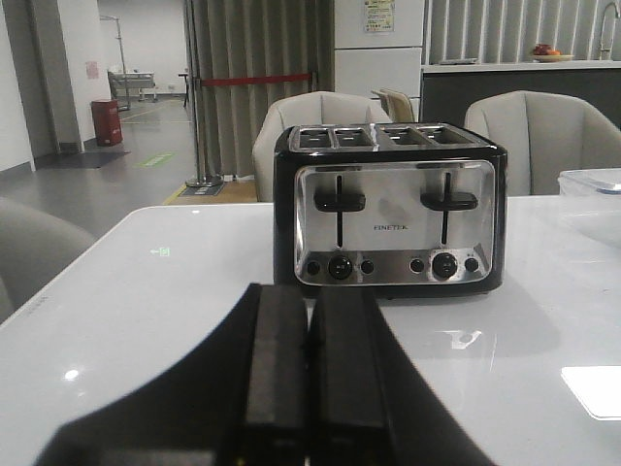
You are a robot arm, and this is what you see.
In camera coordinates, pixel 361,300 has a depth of 4.3 inches.
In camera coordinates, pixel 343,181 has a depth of 19.8 inches.
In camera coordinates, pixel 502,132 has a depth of 53.9 inches.
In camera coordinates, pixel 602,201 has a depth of 27.7 inches.
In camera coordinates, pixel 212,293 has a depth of 22.8 inches.
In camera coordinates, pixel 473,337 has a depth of 18.7 inches.
